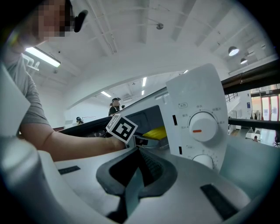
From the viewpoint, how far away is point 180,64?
1.854 metres

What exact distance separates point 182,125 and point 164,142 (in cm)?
18.0

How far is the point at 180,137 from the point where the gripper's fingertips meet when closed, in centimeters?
8.8

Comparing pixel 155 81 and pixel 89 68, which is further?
pixel 155 81

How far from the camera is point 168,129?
0.149m

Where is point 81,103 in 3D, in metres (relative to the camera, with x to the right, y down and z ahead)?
(-3.221, -0.550, 2.932)

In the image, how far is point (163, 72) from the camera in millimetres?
1889

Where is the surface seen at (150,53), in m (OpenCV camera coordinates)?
(0.363, -2.060, 1.785)

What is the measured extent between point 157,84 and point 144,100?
494.0cm

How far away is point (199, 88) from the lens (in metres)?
0.067

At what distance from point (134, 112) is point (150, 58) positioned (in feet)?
8.045

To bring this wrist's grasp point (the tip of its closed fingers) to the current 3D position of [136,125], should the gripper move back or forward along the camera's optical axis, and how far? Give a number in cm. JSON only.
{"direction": "forward", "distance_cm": 9.6}

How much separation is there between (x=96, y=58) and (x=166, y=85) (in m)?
3.048

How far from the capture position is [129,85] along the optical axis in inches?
152.35

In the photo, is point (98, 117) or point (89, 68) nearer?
point (89, 68)

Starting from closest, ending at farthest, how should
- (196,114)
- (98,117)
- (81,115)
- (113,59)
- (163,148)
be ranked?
(196,114) → (163,148) → (113,59) → (81,115) → (98,117)

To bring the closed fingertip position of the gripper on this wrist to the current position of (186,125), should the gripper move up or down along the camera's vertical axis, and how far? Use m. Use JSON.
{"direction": "up", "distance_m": 0.033}

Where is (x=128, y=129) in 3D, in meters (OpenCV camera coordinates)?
(-0.036, 0.047, 0.191)

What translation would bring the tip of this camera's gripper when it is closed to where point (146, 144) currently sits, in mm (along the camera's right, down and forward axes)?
(29, 53, 114)

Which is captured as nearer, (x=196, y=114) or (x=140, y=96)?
(x=196, y=114)

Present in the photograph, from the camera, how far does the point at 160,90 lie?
139mm

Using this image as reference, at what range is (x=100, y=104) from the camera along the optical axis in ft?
15.366

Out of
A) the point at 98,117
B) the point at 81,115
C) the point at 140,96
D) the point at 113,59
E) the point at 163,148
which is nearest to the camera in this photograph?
the point at 163,148

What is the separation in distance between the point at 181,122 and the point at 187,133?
0.071 feet

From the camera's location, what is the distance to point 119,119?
7.42 inches

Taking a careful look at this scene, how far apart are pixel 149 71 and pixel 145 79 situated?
181.6 cm

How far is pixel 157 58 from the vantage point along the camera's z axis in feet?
5.916
